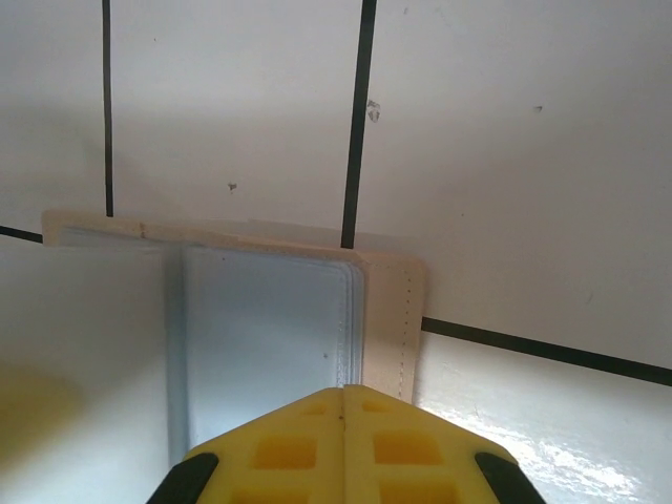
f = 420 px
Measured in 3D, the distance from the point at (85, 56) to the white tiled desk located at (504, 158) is 15 centimetres.
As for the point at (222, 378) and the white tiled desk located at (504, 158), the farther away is the point at (222, 378).
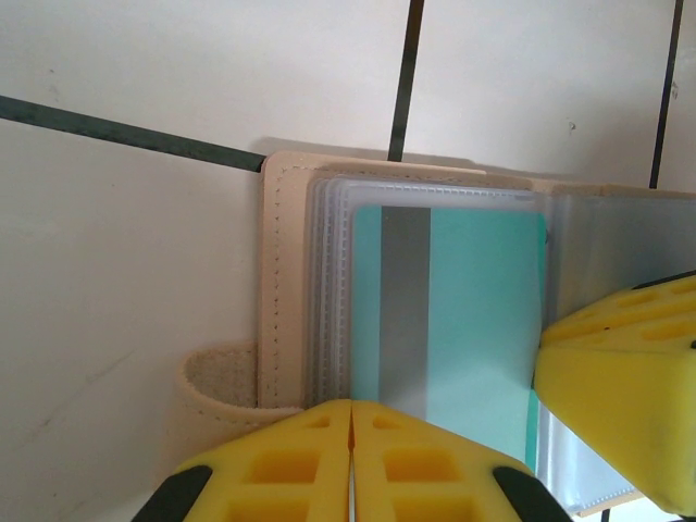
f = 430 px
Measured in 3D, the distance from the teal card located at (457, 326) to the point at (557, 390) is 3 centimetres.
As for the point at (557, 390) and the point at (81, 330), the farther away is the point at (557, 390).
